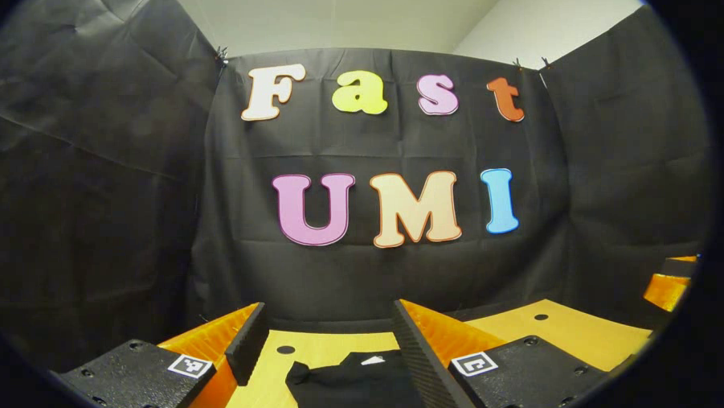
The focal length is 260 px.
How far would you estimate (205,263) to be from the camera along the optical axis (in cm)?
81.4

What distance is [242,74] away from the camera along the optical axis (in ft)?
3.166

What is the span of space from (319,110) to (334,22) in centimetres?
140.3

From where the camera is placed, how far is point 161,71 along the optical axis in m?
0.510

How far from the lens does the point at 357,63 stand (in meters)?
0.964

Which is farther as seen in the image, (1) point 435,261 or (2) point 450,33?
(2) point 450,33

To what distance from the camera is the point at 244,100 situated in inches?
37.02

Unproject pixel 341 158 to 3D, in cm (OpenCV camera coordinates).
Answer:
(-7.5, -19.0, 91.6)

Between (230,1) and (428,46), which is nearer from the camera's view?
(230,1)

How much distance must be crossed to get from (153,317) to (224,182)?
64.0 centimetres

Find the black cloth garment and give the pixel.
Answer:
(353, 394)

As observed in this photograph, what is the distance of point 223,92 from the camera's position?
94.1 centimetres

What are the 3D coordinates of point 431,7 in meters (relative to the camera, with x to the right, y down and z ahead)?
(0.613, -1.674, 1.349)

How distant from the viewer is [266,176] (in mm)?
895

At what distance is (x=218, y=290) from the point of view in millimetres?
820

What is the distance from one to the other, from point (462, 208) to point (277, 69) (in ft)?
3.416

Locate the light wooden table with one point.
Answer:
(573, 328)

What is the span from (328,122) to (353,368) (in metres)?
0.924

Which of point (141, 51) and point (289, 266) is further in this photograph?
point (289, 266)
